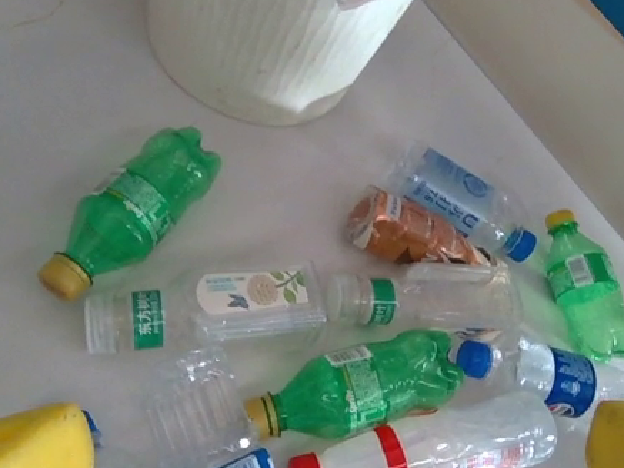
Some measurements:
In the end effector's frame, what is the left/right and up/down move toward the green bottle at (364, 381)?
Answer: The sideways and vertical offset from the gripper's axis to the green bottle at (364, 381) is 2.2 centimetres to the right and 19.7 centimetres down.
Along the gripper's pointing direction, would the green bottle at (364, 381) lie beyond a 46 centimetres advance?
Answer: no
